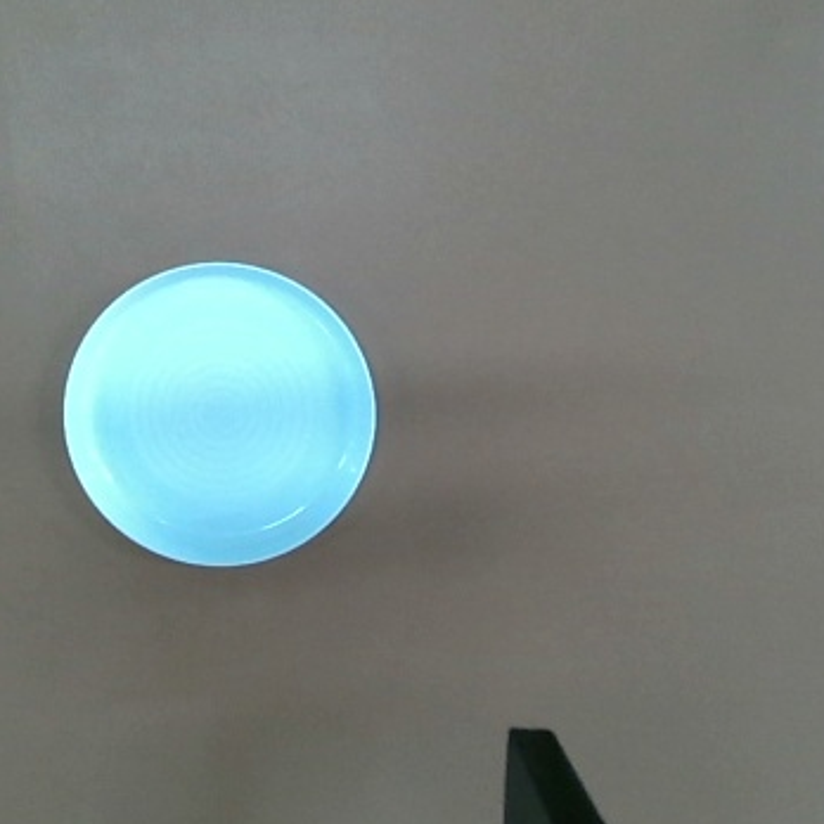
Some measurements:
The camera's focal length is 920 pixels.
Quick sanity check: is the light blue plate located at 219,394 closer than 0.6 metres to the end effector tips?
yes
